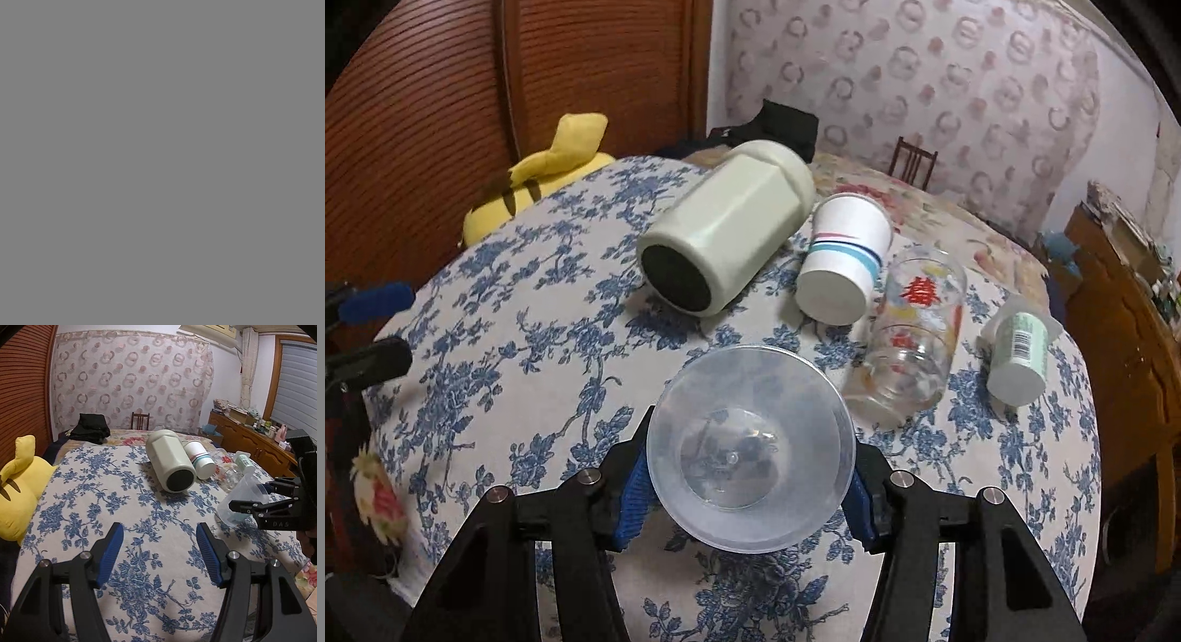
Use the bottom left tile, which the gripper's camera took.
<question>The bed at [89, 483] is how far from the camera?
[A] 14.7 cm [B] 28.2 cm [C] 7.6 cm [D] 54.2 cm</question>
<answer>B</answer>
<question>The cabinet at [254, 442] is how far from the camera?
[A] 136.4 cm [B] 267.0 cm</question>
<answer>A</answer>
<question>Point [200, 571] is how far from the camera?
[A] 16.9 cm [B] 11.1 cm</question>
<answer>A</answer>
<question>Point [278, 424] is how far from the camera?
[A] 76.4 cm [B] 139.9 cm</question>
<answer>B</answer>
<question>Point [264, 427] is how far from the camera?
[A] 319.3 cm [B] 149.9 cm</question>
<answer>B</answer>
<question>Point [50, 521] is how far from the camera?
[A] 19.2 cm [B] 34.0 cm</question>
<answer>A</answer>
